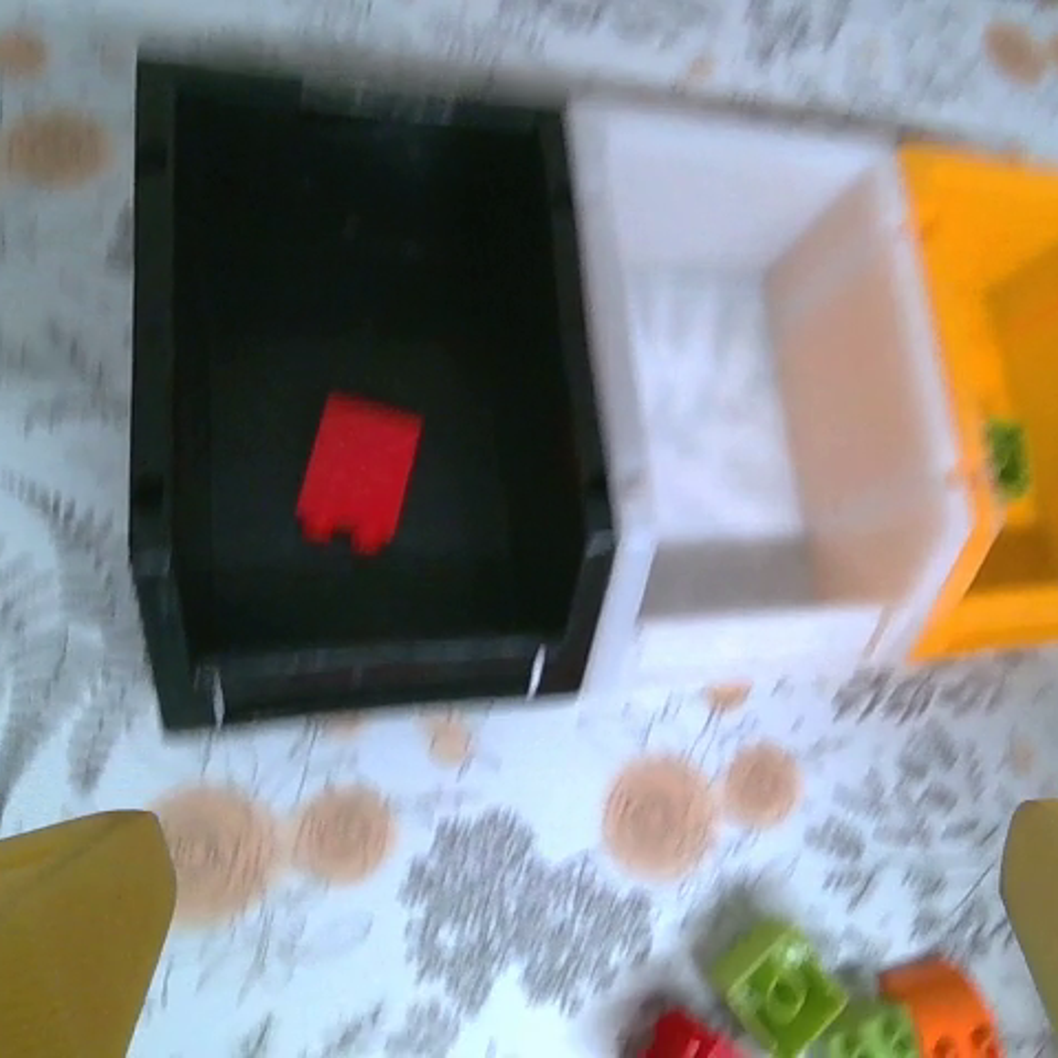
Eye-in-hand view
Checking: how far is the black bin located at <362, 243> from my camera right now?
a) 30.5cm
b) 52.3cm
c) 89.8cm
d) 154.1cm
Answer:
a
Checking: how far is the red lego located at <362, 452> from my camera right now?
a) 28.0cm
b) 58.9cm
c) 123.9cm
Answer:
a
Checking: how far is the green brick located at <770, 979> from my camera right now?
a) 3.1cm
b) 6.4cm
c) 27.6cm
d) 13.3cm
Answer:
c
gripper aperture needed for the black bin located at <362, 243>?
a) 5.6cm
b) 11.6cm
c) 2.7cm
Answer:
b
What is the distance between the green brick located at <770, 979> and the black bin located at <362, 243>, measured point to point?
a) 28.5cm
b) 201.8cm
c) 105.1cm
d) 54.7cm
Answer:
a
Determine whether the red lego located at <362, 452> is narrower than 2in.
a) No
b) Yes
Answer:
b
